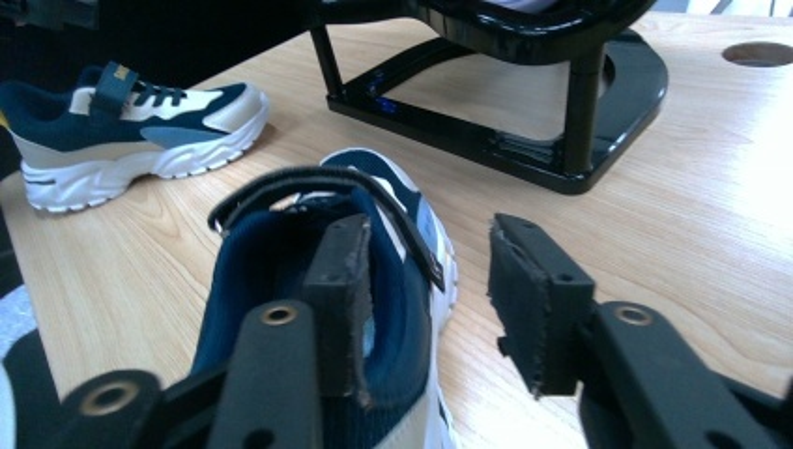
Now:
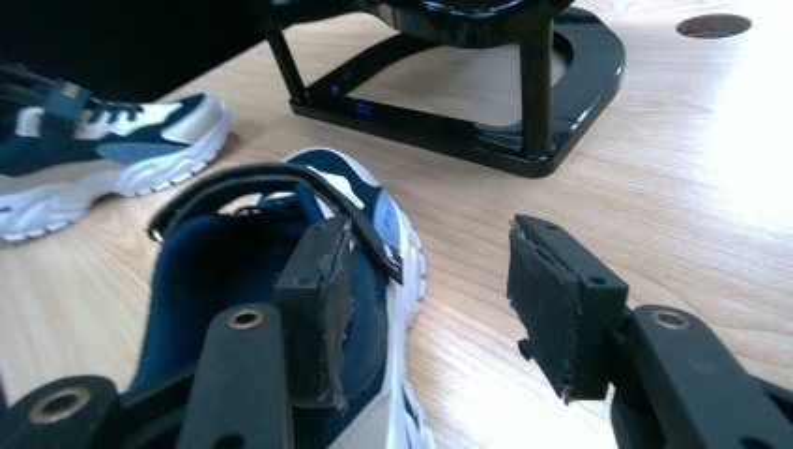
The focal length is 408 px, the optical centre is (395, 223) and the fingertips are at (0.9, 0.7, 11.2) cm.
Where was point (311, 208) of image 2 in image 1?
[370, 213]
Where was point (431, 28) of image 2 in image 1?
[481, 41]
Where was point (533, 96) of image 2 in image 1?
[578, 115]
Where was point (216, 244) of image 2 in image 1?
[268, 239]
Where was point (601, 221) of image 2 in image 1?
[636, 245]
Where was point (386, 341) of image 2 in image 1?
[430, 347]
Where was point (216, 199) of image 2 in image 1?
[272, 195]
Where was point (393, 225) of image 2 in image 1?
[432, 231]
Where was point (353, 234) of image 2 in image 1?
[404, 240]
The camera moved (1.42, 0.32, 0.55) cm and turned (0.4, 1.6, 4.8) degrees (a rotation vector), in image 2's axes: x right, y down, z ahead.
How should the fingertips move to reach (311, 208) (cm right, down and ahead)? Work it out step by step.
Same point in image 1: (370, 213)
Lens distortion: small
Corrected for the turn = (370, 213) rotated by (-0.4, -1.6, -4.8) degrees = (358, 218)
Parallax in x = 358 - 311 = 47 px
Pixels from centre = 358 - 395 = -37 px
Depth = (focal length * move right - pixels from centre * move ahead) / parallax = (408 * 1.42 - (-37) * 0.55) / 47 = (579.36 - (-20.35)) / 47 = 599.71 / 47 = 12.8 cm
Right of the camera = (x - centre x) * depth / focal length = (311 - 395) * 12.8 / 408 = -2.6 cm
Down from the camera = (y - centre y) * depth / focal length = (208 - 223) * 12.8 / 408 = -0.5 cm
From the fingertips = (right, down, depth) - fingertips = (-2.6, -0.5, 12.8) - (0.9, 0.7, 11.2) = (-3.5, -1.2, 1.6) cm
If I closed now, would that point be between the fingertips? no
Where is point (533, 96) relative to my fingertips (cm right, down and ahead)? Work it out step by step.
Same point in image 1: (578, 115)
Lens distortion: small
Corrected for the turn = (578, 115) rotated by (-0.4, -1.6, -4.8) degrees = (555, 105)
Parallax in x = 555 - 533 = 22 px
Pixels from centre = 555 - 395 = 160 px
Depth = (focal length * move right - pixels from centre * move ahead) / parallax = (408 * 1.42 - 160 * 0.55) / 22 = (579.36 - 88) / 22 = 491.36 / 22 = 22.3 cm
Right of the camera = (x - centre x) * depth / focal length = (533 - 395) * 22.3 / 408 = 7.5 cm
Down from the camera = (y - centre y) * depth / focal length = (96 - 223) * 22.3 / 408 = -6.9 cm
From the fingertips = (right, down, depth) - fingertips = (7.5, -6.9, 22.3) - (0.9, 0.7, 11.2) = (6.6, -7.6, 11.1) cm
If I closed now, would that point be between the fingertips? no
